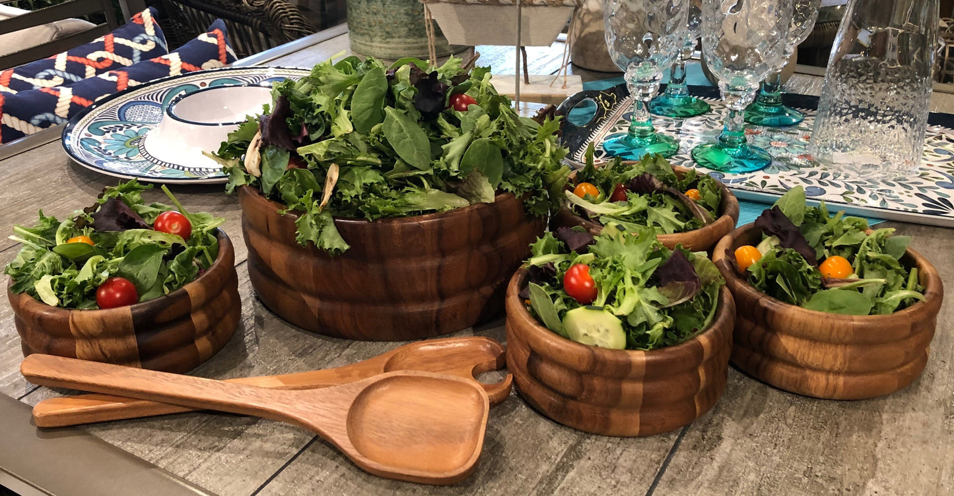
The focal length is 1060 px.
distance camera to the large wooden salad bowl at pixel (x=390, y=270): 77.7 cm
distance camera to the cucumber slice: 68.6 cm
distance camera to the blue and white patterned plate at pixel (x=139, y=115): 121.7 cm
distance camera to the wooden salad spoon at pixel (x=396, y=359): 77.4 cm
distance camera to pixel (x=593, y=379): 68.8 cm
distance camera to pixel (x=170, y=190): 106.3 cm
measured distance the large wooden salad bowl at pixel (x=390, y=270) to pixel (x=170, y=190): 38.4 cm
the cucumber slice at pixel (x=594, y=327) / the blue and white patterned plate at pixel (x=139, y=115) distance: 73.5 cm
